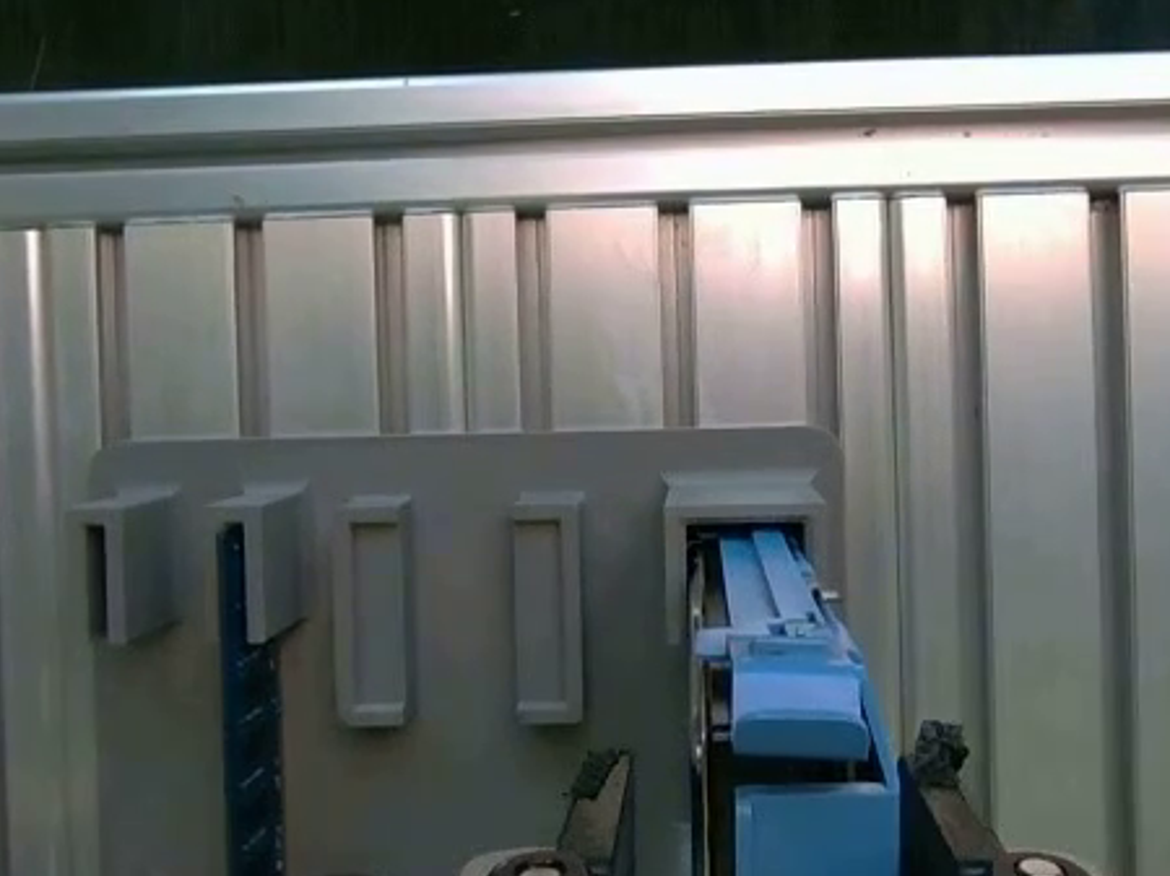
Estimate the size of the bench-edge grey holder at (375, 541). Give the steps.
True size ≈ 6.0 cm
Opposite edges: (370, 498), (376, 726)
Size in pixels = √((376 - 370)² + (726 - 498)²) = 228 px
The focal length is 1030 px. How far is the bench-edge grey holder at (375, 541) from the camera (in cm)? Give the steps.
Depth = focal length · true size / size in pixels = 1030 · 6.0 / 228 = 27.1 cm
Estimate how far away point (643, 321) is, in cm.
28.4
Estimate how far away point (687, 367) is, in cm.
28.5
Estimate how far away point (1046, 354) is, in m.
0.284
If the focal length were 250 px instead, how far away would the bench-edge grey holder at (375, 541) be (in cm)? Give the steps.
Depth = focal length · true size / size in pixels = 250 · 6.0 / 228 = 6.6 cm
